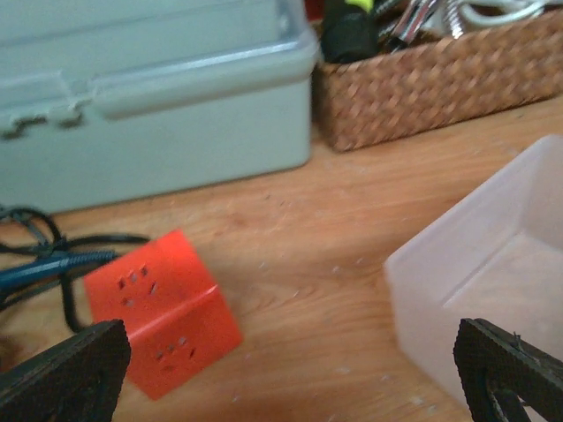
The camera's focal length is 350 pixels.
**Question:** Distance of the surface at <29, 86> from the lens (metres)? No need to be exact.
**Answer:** 0.25 m.

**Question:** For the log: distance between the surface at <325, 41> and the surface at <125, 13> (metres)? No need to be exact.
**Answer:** 0.16 m.

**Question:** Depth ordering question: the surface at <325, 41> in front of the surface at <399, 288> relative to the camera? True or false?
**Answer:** False.

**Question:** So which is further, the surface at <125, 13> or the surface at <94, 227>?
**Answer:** The surface at <94, 227>.

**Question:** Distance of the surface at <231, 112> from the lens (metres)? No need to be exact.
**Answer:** 0.28 m.

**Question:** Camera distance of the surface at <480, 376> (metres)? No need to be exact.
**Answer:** 0.08 m.

